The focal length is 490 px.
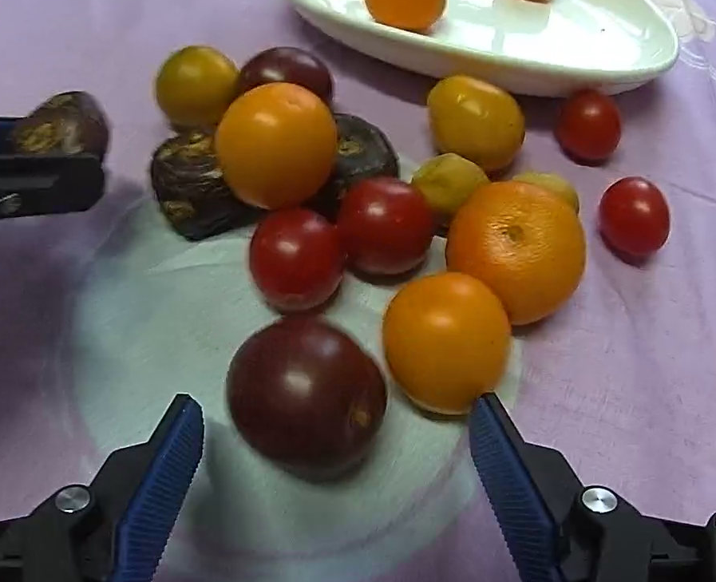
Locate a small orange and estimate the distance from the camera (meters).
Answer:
(446, 342), 0.123 meters

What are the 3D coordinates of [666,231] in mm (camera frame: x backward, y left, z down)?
(-159, -117, -22)

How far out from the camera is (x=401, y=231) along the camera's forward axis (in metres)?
0.147

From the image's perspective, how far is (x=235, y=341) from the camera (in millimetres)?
149

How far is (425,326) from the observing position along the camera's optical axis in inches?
4.88

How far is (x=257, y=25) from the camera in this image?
0.264 meters

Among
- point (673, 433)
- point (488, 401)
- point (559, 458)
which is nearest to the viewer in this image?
point (559, 458)

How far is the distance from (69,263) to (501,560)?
177 millimetres

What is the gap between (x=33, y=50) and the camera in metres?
0.263

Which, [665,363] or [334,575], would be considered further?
[665,363]

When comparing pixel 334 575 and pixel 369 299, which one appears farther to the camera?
pixel 369 299

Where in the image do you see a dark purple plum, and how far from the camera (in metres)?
(306,395), 0.106 metres

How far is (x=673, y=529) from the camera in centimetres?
7.0

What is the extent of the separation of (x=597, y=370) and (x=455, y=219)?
2.66 inches

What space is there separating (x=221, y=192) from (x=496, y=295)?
0.313 ft

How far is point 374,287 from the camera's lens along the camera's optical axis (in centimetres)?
16.2

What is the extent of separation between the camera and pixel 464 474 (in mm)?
128

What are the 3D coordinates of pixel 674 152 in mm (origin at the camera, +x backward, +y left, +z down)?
(-211, -166, -71)

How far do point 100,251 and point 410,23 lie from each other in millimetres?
193
